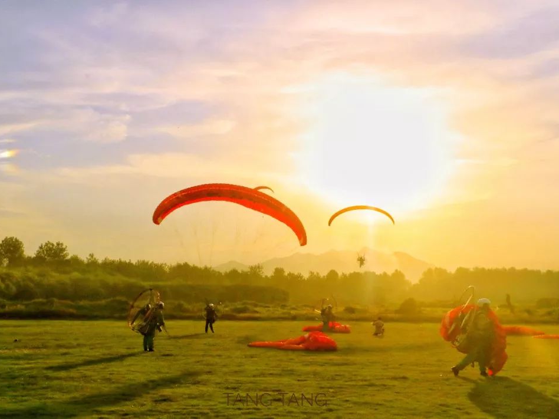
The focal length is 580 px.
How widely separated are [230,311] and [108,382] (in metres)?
50.2

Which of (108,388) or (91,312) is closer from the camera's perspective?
(108,388)

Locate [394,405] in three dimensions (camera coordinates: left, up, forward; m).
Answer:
(-2.49, -4.26, 12.61)

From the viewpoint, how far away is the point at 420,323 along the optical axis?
180 feet

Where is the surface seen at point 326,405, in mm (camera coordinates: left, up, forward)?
(-1027, -4238, 12580)

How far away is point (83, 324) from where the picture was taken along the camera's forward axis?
44094 mm

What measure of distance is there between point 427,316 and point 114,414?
53.6 m

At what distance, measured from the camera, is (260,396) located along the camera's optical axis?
1341cm

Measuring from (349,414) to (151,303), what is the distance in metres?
13.4

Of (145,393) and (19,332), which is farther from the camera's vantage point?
(19,332)

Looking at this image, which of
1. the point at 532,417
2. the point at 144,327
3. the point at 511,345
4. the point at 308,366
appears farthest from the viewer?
the point at 511,345

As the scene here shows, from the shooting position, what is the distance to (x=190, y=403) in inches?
493

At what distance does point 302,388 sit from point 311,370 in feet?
10.8

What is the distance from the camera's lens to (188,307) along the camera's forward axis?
62635 millimetres

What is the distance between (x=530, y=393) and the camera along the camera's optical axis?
47.4 feet

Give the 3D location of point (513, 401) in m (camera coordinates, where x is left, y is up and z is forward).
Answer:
(-5.39, -4.42, 13.40)

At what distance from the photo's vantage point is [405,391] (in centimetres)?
1451

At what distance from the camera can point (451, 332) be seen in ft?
58.2

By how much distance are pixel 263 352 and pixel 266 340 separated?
269 inches

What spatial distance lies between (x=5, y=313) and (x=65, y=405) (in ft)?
151

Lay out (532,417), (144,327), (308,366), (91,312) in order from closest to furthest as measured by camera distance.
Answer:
1. (532,417)
2. (308,366)
3. (144,327)
4. (91,312)

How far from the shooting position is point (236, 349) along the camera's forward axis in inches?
955

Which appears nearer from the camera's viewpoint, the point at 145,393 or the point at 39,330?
the point at 145,393
